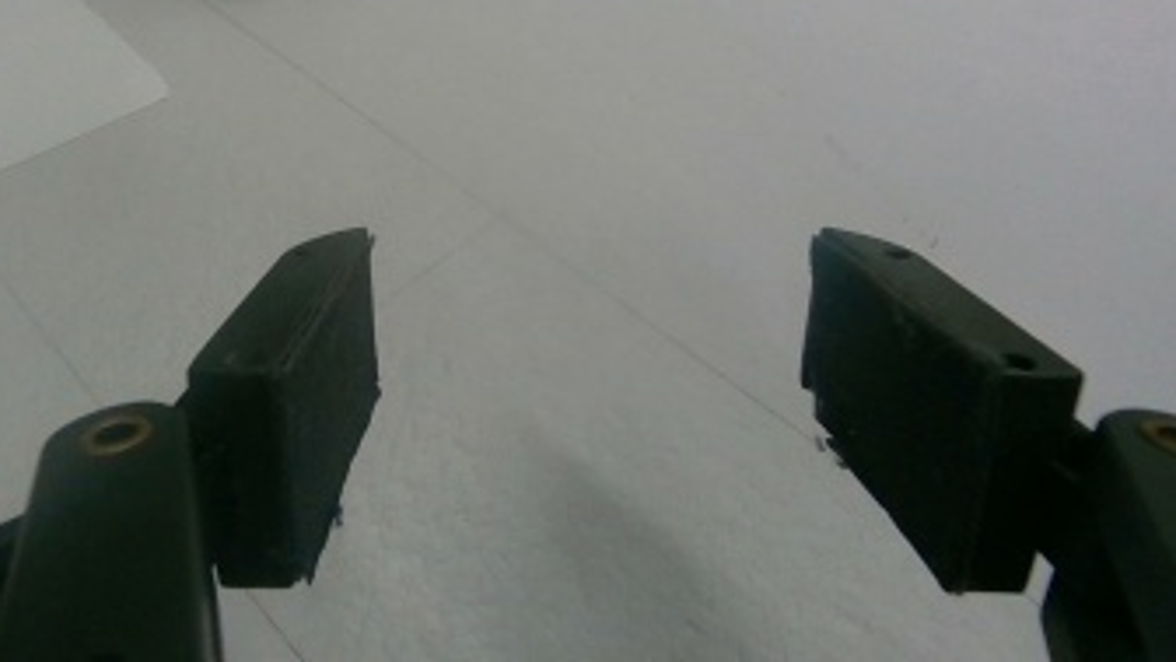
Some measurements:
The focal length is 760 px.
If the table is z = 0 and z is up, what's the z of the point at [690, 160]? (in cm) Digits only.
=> 0.0
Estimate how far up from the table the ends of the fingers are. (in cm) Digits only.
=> 4.7
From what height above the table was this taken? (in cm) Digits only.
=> 13.6
